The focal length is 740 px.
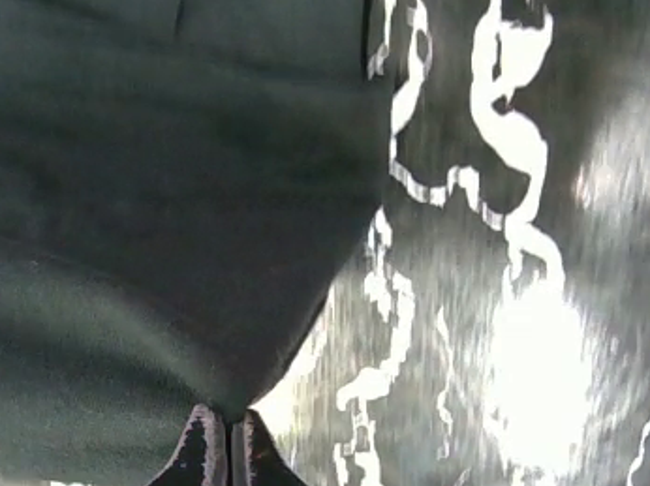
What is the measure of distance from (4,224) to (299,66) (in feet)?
0.432

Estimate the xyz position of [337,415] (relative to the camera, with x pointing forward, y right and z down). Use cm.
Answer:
(29.7, 0.5, 7.1)

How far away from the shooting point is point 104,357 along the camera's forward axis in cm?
19.4

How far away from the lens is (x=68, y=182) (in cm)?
28.6

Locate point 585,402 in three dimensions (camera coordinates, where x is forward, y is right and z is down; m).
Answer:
(0.271, 0.093, 0.058)

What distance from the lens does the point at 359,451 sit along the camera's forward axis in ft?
0.978

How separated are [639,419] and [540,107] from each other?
0.375 feet

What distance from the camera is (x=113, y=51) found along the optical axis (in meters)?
0.282

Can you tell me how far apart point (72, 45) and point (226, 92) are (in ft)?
0.216

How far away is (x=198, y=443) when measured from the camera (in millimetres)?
119

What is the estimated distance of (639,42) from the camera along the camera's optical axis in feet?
0.799

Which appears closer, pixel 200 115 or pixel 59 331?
pixel 59 331

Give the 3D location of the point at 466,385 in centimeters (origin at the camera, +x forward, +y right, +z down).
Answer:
(28.1, 5.3, 5.4)

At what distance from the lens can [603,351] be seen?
265 mm

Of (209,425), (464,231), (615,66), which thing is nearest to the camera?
(209,425)

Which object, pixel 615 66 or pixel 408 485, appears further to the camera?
pixel 408 485

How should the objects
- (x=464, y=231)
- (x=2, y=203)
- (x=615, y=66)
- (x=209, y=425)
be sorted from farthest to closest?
(x=2, y=203) > (x=464, y=231) > (x=615, y=66) > (x=209, y=425)

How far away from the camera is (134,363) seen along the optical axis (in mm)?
191

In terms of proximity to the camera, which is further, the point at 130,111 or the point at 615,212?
the point at 130,111

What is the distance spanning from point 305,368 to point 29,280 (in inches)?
4.97

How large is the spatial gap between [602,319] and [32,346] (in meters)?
0.188

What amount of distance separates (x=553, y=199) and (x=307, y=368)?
0.111 m

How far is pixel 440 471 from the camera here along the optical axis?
0.291 m
